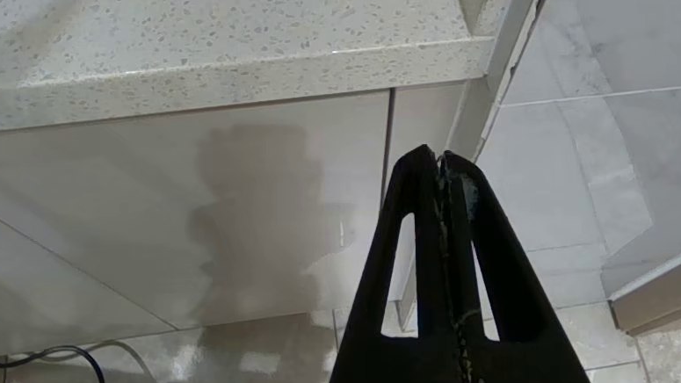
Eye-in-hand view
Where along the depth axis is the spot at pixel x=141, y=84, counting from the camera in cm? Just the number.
29.7
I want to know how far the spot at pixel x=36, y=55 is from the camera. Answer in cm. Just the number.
29.9
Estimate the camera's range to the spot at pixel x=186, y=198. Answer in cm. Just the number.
48.3
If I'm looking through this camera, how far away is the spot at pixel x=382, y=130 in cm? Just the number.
39.5
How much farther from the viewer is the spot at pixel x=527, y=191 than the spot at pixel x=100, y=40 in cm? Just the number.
15.0
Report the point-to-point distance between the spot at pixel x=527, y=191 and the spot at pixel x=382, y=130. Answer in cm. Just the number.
14.2
